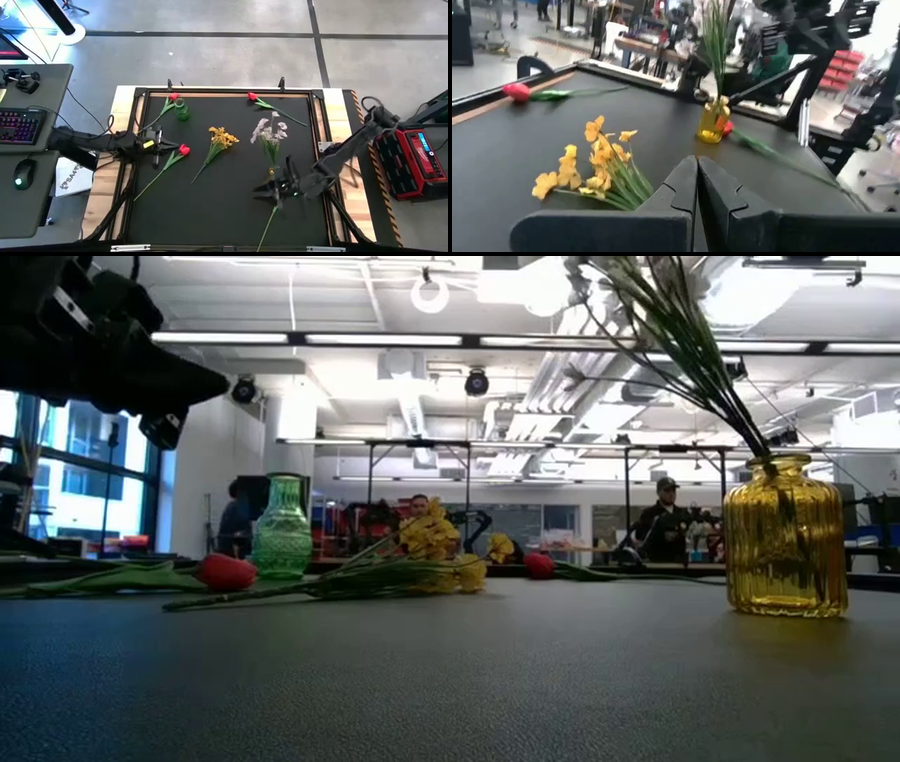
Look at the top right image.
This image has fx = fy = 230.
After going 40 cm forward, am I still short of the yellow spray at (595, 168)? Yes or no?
no
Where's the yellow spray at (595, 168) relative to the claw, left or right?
left
